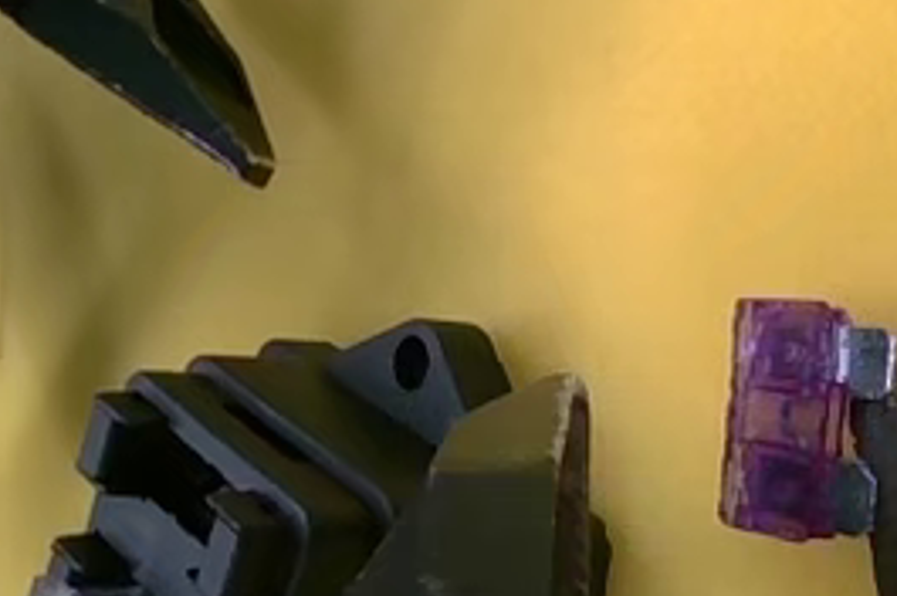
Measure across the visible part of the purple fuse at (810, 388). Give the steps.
Actual size ≈ 1.9 cm
Edges: (800, 541), (817, 301)
Size in pixels = sqrt((817 - 800)^2 + (541 - 301)^2) = 241 px
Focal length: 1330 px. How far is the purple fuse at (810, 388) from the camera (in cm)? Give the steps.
Distance from the camera = focal length * actual size / size in pixels = 1330 * 1.9 / 241 = 10.5 cm
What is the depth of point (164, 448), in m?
0.133
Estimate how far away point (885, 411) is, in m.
0.094
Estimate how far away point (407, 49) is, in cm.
15.4
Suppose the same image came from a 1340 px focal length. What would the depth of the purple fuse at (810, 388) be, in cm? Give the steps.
Distance from the camera = focal length * actual size / size in pixels = 1340 * 1.9 / 241 = 10.6 cm
